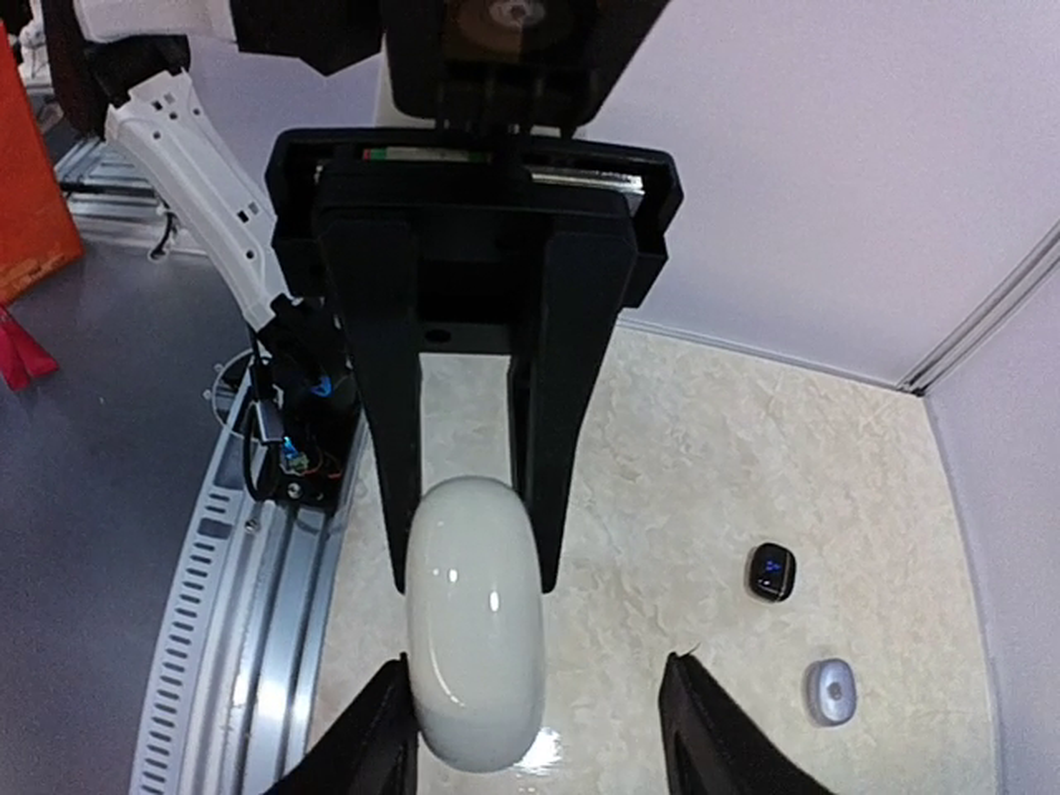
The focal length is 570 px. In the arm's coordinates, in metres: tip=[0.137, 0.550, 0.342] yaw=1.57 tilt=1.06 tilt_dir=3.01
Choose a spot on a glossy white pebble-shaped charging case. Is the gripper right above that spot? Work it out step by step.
Glossy white pebble-shaped charging case: pixel (472, 575)
Where the gripper would land: (539, 686)
Gap right in the image ≈ -0.014 m
Gap up in the image ≈ 0.016 m
Image right, in the arm's axes = (cos(yaw), sin(yaw)) = (cos(1.57), sin(1.57)) = (0.001, 1.000)
Image up, in the arm's axes = (-sin(yaw), cos(yaw)) = (-1.000, 0.001)
Move = gap right × image right + gap up × image up = -0.014 × (0.001, 1.000) + 0.016 × (-1.000, 0.001) = (-0.016, -0.014) m
New position = tip + move = (0.137, 0.550) + (-0.016, -0.014) = (0.121, 0.536) m
Length of the move = √((-0.016)² + (-0.014)²) = 0.021 m
Lined up (within 0.02 m)? 0.021 ≥ 0.02, so no
